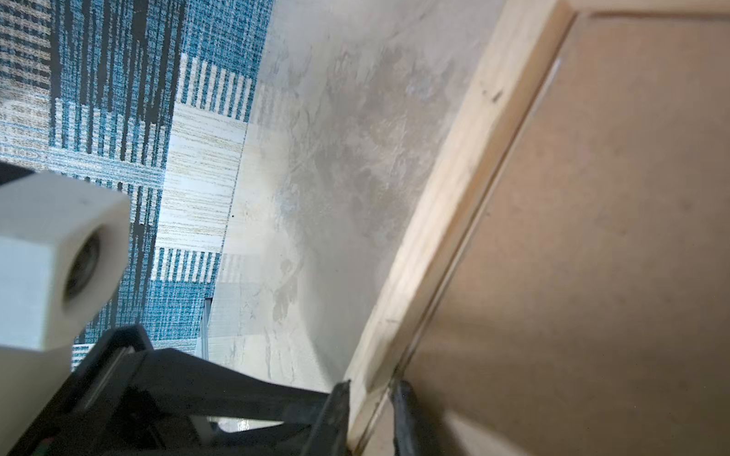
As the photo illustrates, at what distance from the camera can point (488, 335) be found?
85mm

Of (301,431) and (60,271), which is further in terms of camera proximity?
(301,431)

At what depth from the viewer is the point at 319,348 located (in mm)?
184

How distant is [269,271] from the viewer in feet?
0.95

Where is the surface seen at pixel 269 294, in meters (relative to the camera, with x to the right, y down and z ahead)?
(-0.085, 0.055, 0.279)

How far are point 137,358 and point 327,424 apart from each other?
0.342 feet

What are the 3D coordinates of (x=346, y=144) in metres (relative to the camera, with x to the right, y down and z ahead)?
(-0.011, -0.047, 0.184)

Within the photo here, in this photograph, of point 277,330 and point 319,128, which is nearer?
point 319,128

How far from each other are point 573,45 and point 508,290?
0.183 feet

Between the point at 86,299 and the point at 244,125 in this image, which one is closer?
the point at 86,299

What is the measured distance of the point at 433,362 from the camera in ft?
0.33

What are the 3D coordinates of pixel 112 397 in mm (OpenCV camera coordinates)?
(-92, 58, 115)

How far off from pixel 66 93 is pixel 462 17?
0.58 meters

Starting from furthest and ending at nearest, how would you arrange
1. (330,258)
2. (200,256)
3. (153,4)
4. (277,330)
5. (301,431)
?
(200,256)
(153,4)
(277,330)
(330,258)
(301,431)

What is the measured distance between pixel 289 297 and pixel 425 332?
0.509ft

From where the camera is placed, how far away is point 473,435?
0.09 meters

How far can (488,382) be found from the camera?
0.273 ft

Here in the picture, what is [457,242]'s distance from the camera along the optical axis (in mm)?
96

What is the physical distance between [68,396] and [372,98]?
17.2 cm

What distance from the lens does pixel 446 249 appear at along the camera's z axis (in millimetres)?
96

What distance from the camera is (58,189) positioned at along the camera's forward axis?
8.8cm

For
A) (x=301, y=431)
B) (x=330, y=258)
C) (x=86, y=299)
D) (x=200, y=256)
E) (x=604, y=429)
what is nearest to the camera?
(x=604, y=429)
